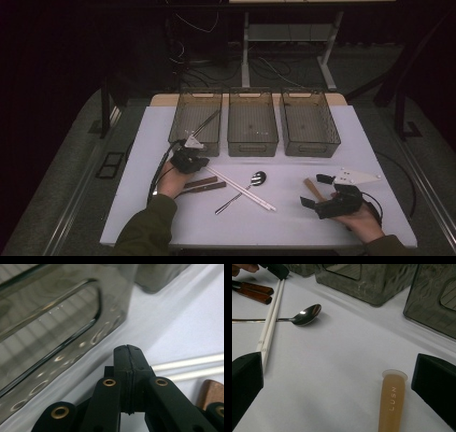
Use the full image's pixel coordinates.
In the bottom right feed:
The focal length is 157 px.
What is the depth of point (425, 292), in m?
0.167
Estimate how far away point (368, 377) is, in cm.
15.3
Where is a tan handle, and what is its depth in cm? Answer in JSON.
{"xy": [392, 403], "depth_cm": 12.0}
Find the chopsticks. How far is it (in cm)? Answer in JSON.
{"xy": [271, 319], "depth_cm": 24.1}
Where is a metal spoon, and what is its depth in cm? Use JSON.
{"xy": [307, 317], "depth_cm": 21.4}
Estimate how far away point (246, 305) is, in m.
0.290
